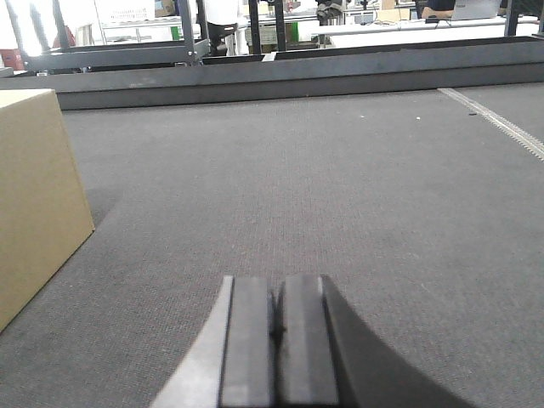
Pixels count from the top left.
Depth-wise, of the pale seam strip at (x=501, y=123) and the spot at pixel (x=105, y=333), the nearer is the spot at pixel (x=105, y=333).
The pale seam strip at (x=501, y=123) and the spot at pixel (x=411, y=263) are 0.455 m apart.
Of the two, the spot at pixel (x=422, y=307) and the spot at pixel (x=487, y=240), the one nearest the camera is the spot at pixel (x=422, y=307).
